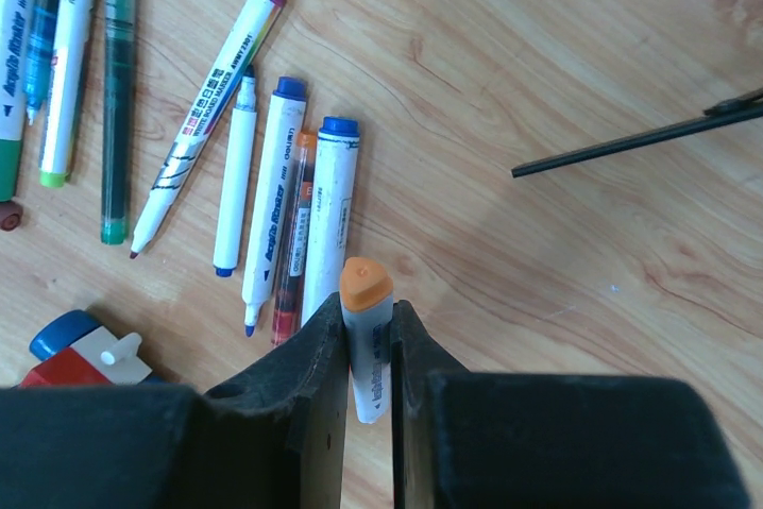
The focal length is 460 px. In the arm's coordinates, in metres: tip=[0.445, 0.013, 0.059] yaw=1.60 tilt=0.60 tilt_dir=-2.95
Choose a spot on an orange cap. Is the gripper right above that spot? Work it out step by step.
Orange cap: at (366, 284)
Where the gripper would land: (387, 266)
Gap right in the image ≈ 0.005 m, after correcting for the viewing angle (in raw pixels, the point is left of the landing spot)
Gap up in the image ≈ 0.020 m, after correcting for the viewing angle (in raw pixels, the point is below the landing spot)
Image right, in the arm's axes = (cos(yaw), sin(yaw)) = (cos(1.60), sin(1.60)) = (-0.029, 1.000)
Image up, in the arm's axes = (-sin(yaw), cos(yaw)) = (-1.000, -0.029)
Move = gap right · image right + gap up · image up = 0.005 · (-0.029, 1.000) + 0.020 · (-1.000, -0.029) = (-0.020, 0.004) m
New position = tip + move = (0.445, 0.013) + (-0.020, 0.004) = (0.425, 0.017) m
Length of the move = √((-0.020)² + 0.004²) = 0.02040 m
Lined up (within 0.02 m)? 0.02040 ≥ 0.02, so no
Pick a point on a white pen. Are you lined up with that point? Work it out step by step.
White pen: at (241, 137)
Where the gripper would land: (387, 266)
Gap right in the image ≈ -0.056 m
Gap up in the image ≈ 0.053 m
Image right, in the arm's axes = (cos(yaw), sin(yaw)) = (cos(1.60), sin(1.60)) = (-0.029, 1.000)
Image up, in the arm's axes = (-sin(yaw), cos(yaw)) = (-1.000, -0.029)
Move = gap right · image right + gap up · image up = -0.056 · (-0.029, 1.000) + 0.053 · (-1.000, -0.029) = (-0.051, -0.058) m
New position = tip + move = (0.445, 0.013) + (-0.051, -0.058) = (0.394, -0.045) m
Length of the move = √((-0.051)² + (-0.058)²) = 0.077 m
Lined up (within 0.02 m)? 0.077 ≥ 0.02, so no
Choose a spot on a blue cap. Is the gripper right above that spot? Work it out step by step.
Blue cap: at (341, 126)
Where the gripper would land: (387, 266)
Gap right in the image ≈ -0.014 m
Gap up in the image ≈ 0.056 m
Image right, in the arm's axes = (cos(yaw), sin(yaw)) = (cos(1.60), sin(1.60)) = (-0.029, 1.000)
Image up, in the arm's axes = (-sin(yaw), cos(yaw)) = (-1.000, -0.029)
Move = gap right · image right + gap up · image up = -0.014 · (-0.029, 1.000) + 0.056 · (-1.000, -0.029) = (-0.056, -0.016) m
New position = tip + move = (0.445, 0.013) + (-0.056, -0.016) = (0.389, -0.003) m
Length of the move = √((-0.056)² + (-0.016)²) = 0.058 m
Lined up (within 0.02 m)? 0.058 ≥ 0.02, so no
